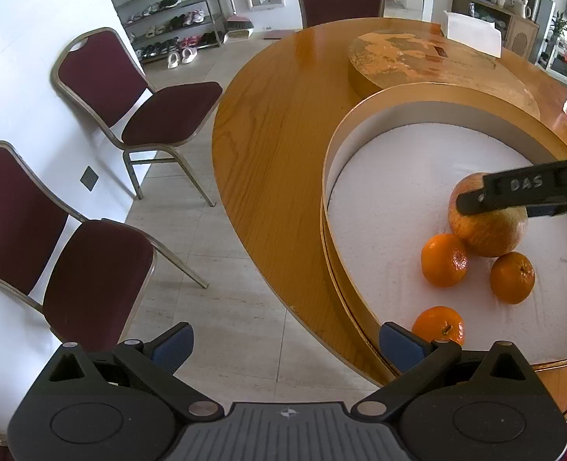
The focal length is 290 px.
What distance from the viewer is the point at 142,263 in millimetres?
719

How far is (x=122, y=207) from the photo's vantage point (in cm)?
132.1

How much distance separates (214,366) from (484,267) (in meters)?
0.956

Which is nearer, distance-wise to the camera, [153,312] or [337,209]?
[337,209]

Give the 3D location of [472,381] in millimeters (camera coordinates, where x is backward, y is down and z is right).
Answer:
(-58, 40, 52)

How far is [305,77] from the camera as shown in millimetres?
456

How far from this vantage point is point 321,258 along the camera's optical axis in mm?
275

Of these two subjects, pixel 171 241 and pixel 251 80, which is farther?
pixel 171 241

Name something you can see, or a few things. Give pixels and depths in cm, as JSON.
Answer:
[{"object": "tangerines", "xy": [443, 260], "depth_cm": 20.4}]

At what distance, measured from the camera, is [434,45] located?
0.430 meters

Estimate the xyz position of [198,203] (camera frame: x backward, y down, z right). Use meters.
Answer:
(-1.325, -0.134, -0.404)

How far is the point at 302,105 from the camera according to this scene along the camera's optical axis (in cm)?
41.0

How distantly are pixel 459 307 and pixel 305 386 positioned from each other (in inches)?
31.30

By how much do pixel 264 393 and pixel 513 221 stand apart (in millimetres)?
926

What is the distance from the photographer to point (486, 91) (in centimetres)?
34.1

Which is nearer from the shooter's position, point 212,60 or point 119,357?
point 119,357

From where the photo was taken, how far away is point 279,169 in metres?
0.344

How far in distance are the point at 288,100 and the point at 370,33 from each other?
256mm
